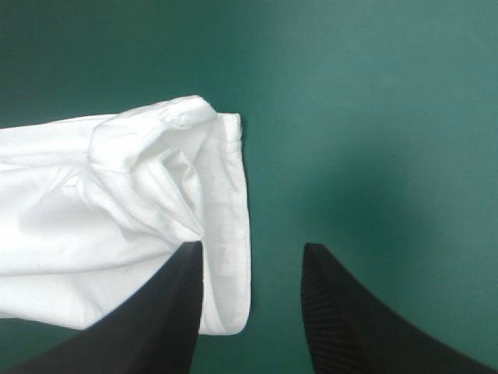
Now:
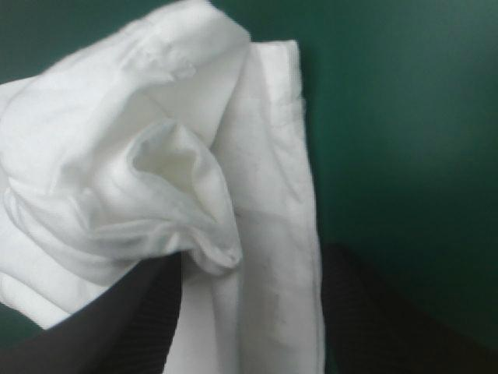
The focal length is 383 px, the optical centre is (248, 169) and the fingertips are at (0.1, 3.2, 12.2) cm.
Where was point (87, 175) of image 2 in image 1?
[132, 167]
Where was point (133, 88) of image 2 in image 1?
[163, 129]
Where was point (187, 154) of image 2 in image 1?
[182, 166]
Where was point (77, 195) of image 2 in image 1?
[130, 174]
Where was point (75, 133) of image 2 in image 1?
[132, 144]
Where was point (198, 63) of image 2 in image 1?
[193, 123]
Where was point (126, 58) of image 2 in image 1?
[161, 115]
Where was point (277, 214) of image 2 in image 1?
[225, 201]
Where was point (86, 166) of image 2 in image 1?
[133, 162]
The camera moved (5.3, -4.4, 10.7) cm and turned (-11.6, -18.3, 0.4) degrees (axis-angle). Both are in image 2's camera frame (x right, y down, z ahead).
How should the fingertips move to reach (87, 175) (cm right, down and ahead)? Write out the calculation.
Match in image 1: (132, 167)
Lens distortion: small
Without the rotation = (132, 167) rotated by (11.6, 18.3, -0.4) degrees = (257, 90)
Shift in x = 257 - 87 = 170 px
Pixels from centre = 257 - 248 = 9 px
Depth = (focal length * move right - pixels from centre * move ahead) / shift = (383 * 5.3 - 9 * 10.7) / 170 = (2029.9 - 96.3) / 170 = 1933.6 / 170 = 11.4 cm
Right of the camera = (x - centre x) * depth / focal length = (87 - 248) * 11.4 / 383 = -4.8 cm
Down from the camera = (y - centre y) * depth / focal length = (175 - 169) * 11.4 / 383 = 0.2 cm
Offset = (right, down, depth) - fingertips = (-4.8, 0.2, 11.4) - (0.1, 3.2, 12.2) = (-4.9, -3.0, -0.8) cm
If I closed now, would that point be between the fingertips? no
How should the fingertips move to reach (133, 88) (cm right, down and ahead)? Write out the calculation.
Match in image 1: (163, 129)
Lens distortion: small
Without the rotation = (163, 129) rotated by (11.6, 18.3, -0.4) degrees = (286, 49)
Shift in x = 286 - 133 = 153 px
Pixels from centre = 286 - 248 = 38 px
Depth = (focal length * move right - pixels from centre * move ahead) / shift = (383 * 5.3 - 38 * 10.7) / 153 = (2029.9 - 406.6) / 153 = 1623.3 / 153 = 10.6 cm
Right of the camera = (x - centre x) * depth / focal length = (133 - 248) * 10.6 / 383 = -3.2 cm
Down from the camera = (y - centre y) * depth / focal length = (88 - 169) * 10.6 / 383 = -2.2 cm
Offset = (right, down, depth) - fingertips = (-3.2, -2.2, 10.6) - (0.1, 3.2, 12.2) = (-3.3, -5.4, -1.6) cm
If I closed now, would that point be between the fingertips? no
